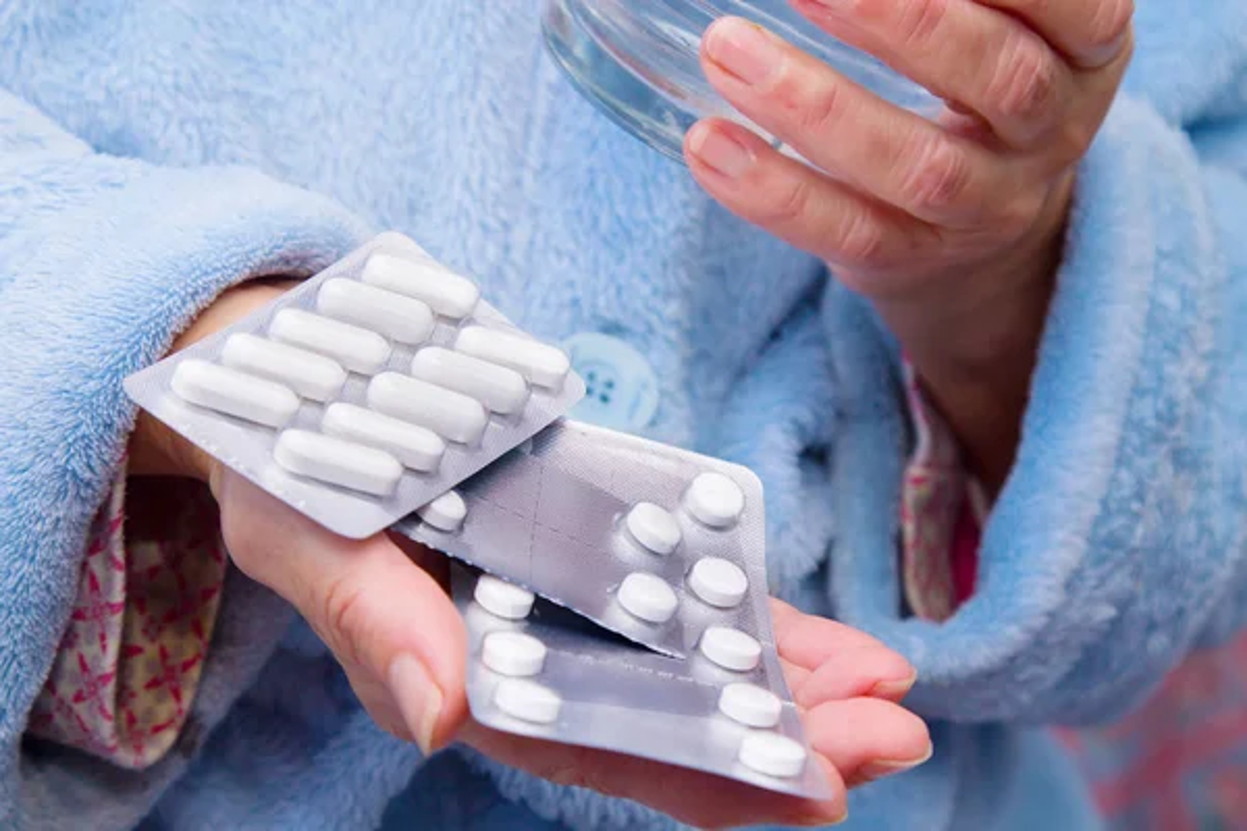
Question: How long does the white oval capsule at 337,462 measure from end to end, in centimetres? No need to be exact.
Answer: 2 cm

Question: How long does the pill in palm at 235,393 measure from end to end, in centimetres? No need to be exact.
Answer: 2 cm

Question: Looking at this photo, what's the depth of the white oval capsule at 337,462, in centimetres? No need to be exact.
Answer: 30 cm

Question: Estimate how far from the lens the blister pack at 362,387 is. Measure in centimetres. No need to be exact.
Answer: 33 cm

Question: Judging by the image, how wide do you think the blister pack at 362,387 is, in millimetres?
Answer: 46 mm

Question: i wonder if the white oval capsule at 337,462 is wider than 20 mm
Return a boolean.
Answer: false

